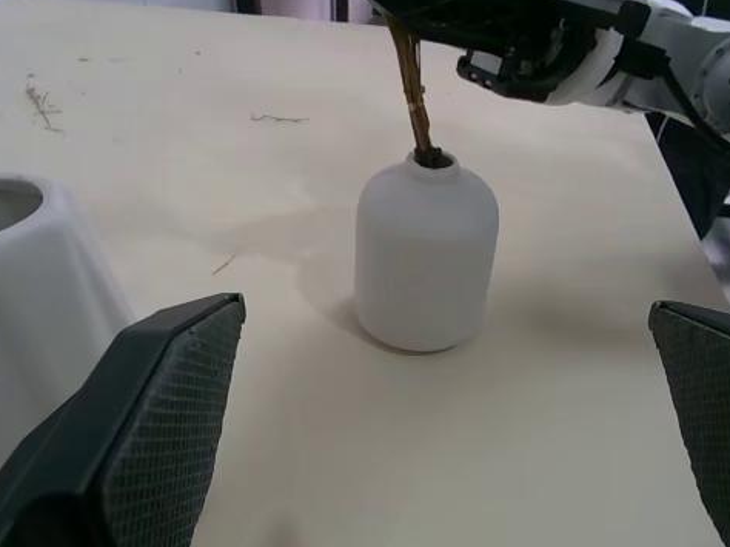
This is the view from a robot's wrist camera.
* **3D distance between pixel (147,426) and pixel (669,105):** 32.1 cm
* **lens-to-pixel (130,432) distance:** 6.4 cm
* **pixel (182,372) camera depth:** 7.7 cm
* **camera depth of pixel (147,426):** 6.7 cm
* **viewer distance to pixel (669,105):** 30.9 cm
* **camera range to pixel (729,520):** 7.4 cm
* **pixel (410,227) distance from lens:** 27.6 cm
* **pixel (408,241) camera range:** 27.7 cm
